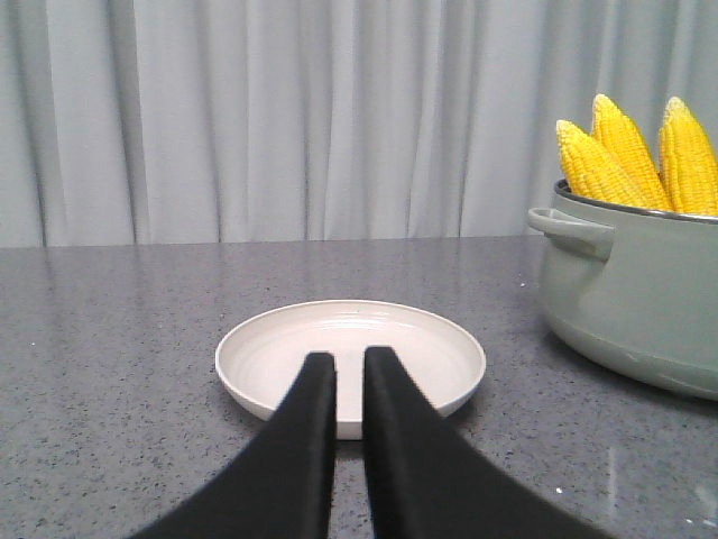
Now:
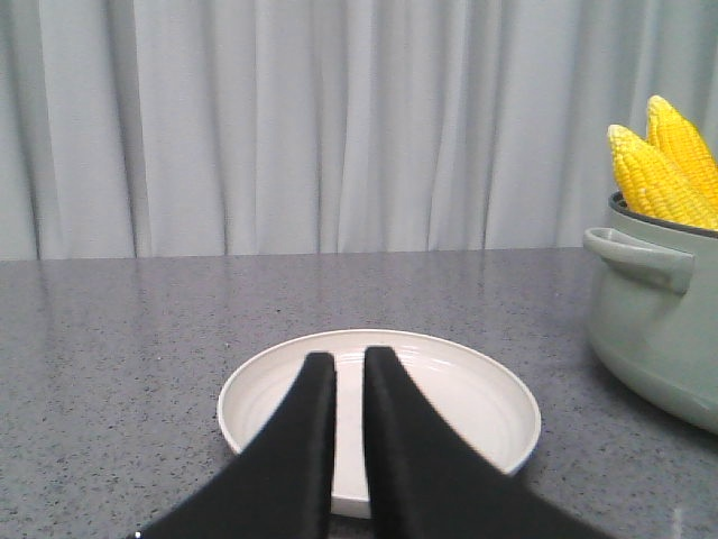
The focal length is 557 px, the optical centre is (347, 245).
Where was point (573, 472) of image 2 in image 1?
[513, 409]
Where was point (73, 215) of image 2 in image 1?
[77, 205]
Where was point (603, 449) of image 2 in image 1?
[540, 393]
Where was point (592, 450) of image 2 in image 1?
[531, 394]
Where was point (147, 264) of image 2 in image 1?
[147, 250]
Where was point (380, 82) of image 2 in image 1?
[362, 82]
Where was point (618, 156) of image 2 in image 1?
[563, 147]
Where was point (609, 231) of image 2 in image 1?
[551, 211]
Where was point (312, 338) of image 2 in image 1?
[297, 307]
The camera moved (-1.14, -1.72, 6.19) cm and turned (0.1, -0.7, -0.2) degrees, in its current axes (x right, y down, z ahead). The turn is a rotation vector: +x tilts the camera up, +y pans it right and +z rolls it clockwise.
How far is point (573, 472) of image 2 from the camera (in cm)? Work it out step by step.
In image 1: (513, 409)
Lens distortion: small
Without the rotation = (513, 409) rotated by (-0.1, 0.7, 0.2) degrees = (520, 411)
Disparity in y = 411 - 472 = -61 px
Pixels from centre = 411 - 245 = 166 px
Depth = (focal length × move down - pixels from centre × move ahead) / disparity = (557 × (-1.72) - 166 × 6.19) / (-61) = (-958.04 - 1027.54) / (-61) = -1985.58 / (-61) = 32.6 cm
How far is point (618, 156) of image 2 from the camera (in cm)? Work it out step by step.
In image 1: (563, 147)
Lens distortion: small
Without the rotation = (563, 147) rotated by (-0.1, 0.7, 0.2) degrees = (571, 148)
Disparity in x = 571 - 618 = -47 px
Pixels from centre = 571 - 347 = 224 px
Depth = (focal length × move right - pixels from centre × move ahead) / disparity = (557 × (-1.14) - 224 × 6.19) / (-47) = (-634.98 - 1386.56) / (-47) = -2021.54 / (-47) = 43.0 cm
